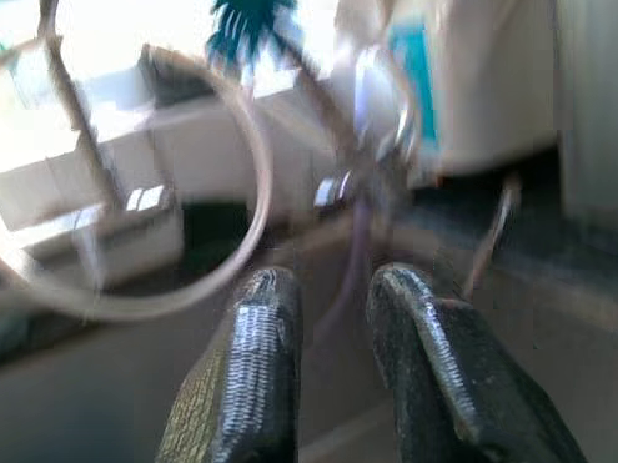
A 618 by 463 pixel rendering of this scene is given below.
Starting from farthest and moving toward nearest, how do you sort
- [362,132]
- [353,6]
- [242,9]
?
[353,6], [362,132], [242,9]

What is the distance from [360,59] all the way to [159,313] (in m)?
0.288

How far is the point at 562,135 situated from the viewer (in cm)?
33.1

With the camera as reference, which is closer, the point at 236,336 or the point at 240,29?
the point at 236,336

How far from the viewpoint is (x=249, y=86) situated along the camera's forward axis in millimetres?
465

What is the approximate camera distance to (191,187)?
453 mm

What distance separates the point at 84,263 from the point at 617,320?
1.098 ft

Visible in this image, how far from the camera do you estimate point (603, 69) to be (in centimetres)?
28.8

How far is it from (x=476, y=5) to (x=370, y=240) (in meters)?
0.204

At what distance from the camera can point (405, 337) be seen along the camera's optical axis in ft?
0.249

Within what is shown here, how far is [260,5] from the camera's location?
26.5 centimetres

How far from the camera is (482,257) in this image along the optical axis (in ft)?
1.099

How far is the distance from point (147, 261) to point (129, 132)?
113 millimetres

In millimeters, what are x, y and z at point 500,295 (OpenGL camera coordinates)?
(125, -42, -329)

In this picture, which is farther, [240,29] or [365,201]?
[365,201]

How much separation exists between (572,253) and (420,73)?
18.4 cm

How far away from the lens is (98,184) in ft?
1.245

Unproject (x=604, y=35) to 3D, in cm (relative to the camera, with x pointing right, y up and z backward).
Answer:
(16.4, 10.9, -28.2)

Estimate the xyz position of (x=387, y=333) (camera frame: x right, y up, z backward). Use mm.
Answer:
(13, -17, -84)

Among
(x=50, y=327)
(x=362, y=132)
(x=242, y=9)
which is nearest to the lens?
(x=242, y=9)

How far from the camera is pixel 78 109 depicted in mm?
364

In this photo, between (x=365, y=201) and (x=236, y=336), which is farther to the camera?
(x=365, y=201)

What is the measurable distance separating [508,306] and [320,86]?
185mm
